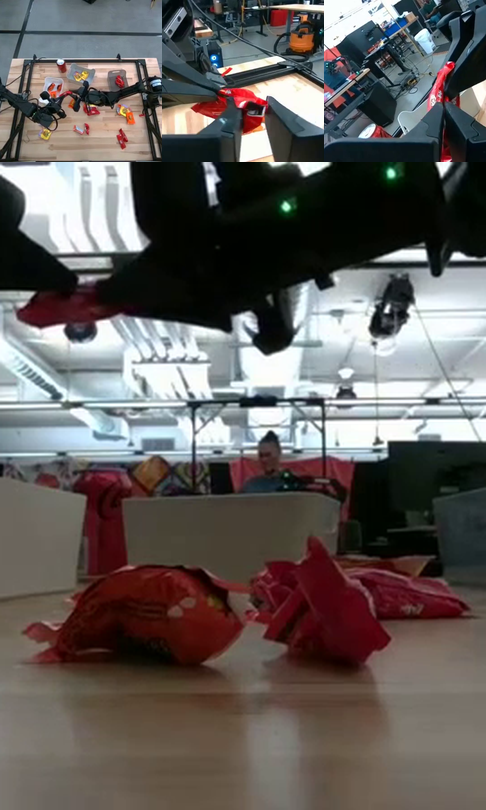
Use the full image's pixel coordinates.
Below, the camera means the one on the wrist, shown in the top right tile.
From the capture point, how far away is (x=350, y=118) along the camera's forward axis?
11.565ft

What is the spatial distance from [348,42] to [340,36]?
69.8 centimetres

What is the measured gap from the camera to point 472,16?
14.4 cm

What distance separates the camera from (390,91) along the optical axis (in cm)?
374.5

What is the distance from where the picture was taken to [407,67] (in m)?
4.34

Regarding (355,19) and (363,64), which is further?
(355,19)

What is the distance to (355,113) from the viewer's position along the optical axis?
3.69 m

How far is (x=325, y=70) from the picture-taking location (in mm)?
3159

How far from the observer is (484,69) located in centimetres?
11.5

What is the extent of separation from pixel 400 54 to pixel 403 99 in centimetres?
198.7

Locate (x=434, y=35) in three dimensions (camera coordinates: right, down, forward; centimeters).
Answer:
(106.9, -161.3, 510.3)

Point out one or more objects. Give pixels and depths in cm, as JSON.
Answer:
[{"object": "red wrapper", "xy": [439, 92], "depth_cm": 11.8}]

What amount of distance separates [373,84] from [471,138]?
9.782 feet

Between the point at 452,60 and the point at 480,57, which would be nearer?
the point at 480,57

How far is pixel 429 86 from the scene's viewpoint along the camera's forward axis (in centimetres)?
267.3

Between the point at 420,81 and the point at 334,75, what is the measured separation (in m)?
1.72

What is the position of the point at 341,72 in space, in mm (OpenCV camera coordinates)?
(-1276, -180, 3260)

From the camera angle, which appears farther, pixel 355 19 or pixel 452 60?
pixel 355 19
